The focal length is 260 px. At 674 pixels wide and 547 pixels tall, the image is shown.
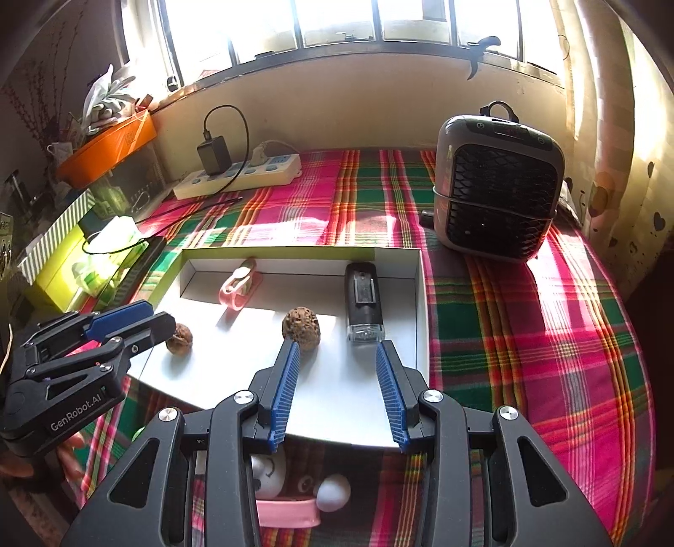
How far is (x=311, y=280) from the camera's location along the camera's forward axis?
0.767ft

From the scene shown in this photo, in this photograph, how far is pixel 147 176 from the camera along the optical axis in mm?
446

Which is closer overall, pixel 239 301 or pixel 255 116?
pixel 239 301

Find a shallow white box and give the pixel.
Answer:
(417, 295)

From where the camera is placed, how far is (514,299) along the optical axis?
0.629 ft

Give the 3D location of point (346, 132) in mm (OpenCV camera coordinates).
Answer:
(22, -284, 435)

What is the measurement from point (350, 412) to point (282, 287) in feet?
0.414

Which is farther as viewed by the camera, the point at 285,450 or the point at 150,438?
the point at 285,450

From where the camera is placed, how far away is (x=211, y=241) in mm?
305

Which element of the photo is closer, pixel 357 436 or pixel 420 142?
pixel 357 436

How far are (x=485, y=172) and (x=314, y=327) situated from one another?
17.6cm

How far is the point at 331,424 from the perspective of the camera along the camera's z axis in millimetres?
150

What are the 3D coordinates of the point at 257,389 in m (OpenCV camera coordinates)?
(-0.027, 0.038, 0.083)

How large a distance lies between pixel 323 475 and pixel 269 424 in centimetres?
9.6

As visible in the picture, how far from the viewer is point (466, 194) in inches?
7.28

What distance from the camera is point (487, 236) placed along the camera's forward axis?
20.1 centimetres

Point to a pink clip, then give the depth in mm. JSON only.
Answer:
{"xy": [236, 288], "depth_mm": 211}

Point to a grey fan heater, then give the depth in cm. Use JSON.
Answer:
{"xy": [498, 197], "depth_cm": 17.2}

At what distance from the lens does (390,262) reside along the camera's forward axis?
0.211 metres

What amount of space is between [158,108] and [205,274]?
491 millimetres
